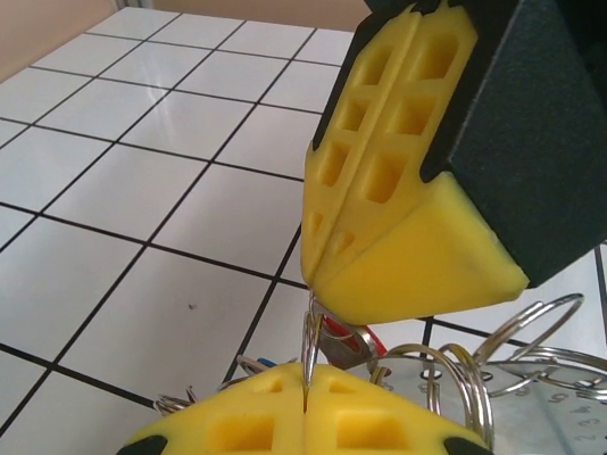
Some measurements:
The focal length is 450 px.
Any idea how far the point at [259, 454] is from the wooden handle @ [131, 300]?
This image doesn't seem to have a wooden handle in it.

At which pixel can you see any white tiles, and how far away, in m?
[109, 174], 0.378 m

